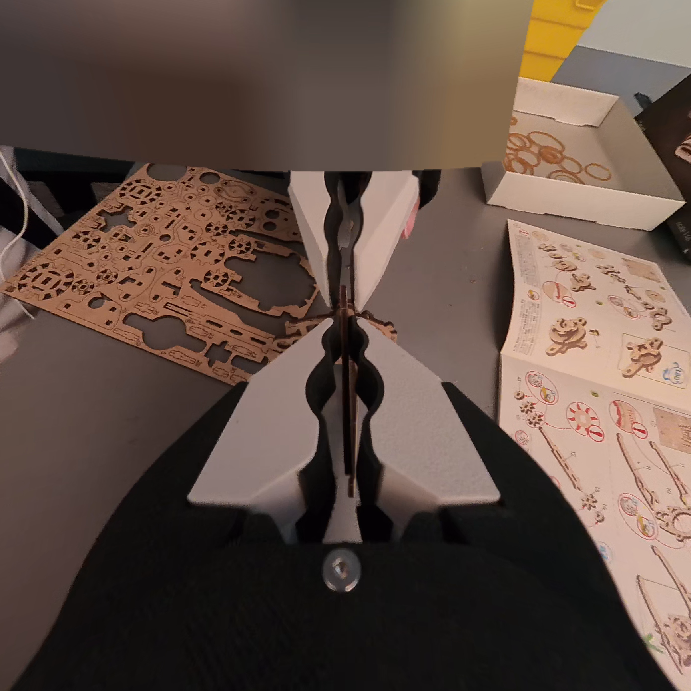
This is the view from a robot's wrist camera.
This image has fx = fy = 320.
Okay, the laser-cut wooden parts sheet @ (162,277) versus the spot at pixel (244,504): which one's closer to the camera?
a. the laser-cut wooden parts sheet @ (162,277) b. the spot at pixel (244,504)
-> b.
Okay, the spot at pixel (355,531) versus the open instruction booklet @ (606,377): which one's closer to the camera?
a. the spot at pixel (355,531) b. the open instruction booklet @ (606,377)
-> a.
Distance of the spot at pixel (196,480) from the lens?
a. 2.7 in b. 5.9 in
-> a.
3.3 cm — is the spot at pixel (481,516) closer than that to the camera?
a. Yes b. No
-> b.
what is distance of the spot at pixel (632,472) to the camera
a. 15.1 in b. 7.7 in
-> b.
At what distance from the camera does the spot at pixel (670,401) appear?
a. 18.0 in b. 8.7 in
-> b.
